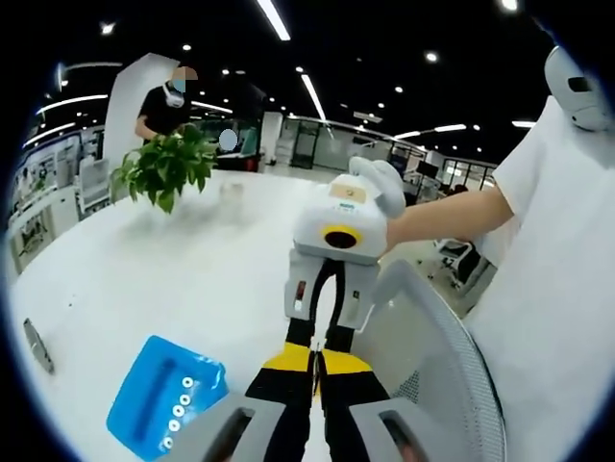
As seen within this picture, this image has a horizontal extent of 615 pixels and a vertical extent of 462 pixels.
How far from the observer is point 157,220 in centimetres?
55.7

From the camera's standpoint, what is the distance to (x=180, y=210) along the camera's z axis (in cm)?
66.1

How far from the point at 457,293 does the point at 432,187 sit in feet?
10.602

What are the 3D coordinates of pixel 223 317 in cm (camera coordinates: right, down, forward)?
(-17.0, 11.7, 31.7)

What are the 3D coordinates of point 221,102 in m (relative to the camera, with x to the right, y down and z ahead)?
(-2.266, -3.433, 3.349)

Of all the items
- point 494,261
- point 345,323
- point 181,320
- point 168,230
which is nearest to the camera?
point 345,323

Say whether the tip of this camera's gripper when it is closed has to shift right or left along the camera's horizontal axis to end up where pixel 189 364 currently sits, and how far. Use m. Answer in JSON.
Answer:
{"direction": "left", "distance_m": 0.178}

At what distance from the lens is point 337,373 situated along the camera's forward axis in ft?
0.259

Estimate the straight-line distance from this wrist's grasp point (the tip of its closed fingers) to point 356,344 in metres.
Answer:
0.223

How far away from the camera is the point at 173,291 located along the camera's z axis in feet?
1.081

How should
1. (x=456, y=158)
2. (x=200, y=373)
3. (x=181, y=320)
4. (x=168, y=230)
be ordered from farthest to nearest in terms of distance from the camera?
(x=456, y=158) → (x=168, y=230) → (x=181, y=320) → (x=200, y=373)

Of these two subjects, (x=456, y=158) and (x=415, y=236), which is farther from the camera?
(x=456, y=158)

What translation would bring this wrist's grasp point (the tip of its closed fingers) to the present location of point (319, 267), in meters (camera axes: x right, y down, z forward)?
(-0.003, -0.044, 0.063)

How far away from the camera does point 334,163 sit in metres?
5.173

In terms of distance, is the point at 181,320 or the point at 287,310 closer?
the point at 287,310

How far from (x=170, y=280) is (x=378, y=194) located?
1.433 feet

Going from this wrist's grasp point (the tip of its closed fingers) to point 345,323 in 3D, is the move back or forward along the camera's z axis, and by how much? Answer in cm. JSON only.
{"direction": "forward", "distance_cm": 4.4}

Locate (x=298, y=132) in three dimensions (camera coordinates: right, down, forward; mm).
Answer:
(-568, -3197, 4784)

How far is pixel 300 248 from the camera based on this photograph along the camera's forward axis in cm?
17.2

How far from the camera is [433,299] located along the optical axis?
0.239m

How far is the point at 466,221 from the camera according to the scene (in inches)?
9.62

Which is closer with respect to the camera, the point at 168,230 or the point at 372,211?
the point at 372,211

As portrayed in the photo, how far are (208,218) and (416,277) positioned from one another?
68.1 cm

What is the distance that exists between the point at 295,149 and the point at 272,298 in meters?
5.467

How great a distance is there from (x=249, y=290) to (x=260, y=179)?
3.767ft

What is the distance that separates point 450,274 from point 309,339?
248.4 centimetres

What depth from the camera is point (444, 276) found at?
216.5 centimetres
